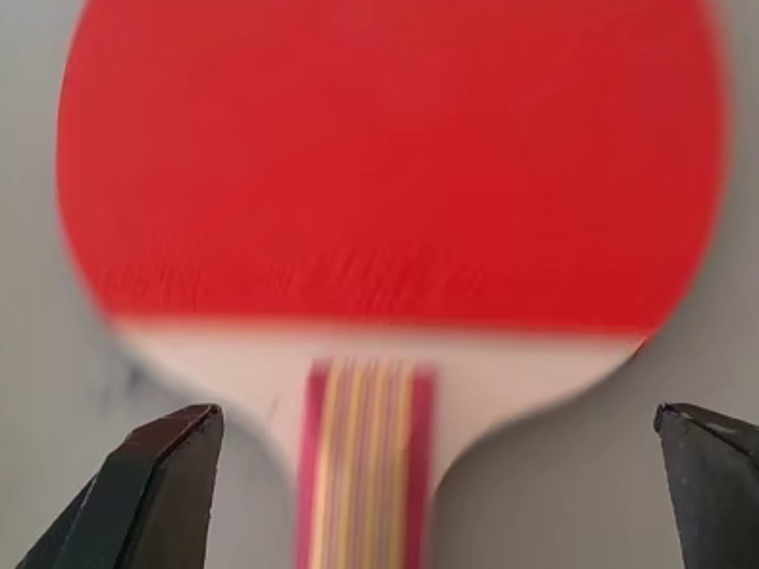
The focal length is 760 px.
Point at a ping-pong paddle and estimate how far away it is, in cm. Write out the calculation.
Location: (392, 174)
Edges: (118, 332), (652, 332)
Span in the image = 652 - 118 = 534 px
Actual span ≈ 10.5 cm
Depth = focal length · actual span / span in the image = 760 · 10.5 / 534 = 14.9 cm
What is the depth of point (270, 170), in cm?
15.5
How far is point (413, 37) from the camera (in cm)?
15.8
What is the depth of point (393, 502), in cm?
13.4
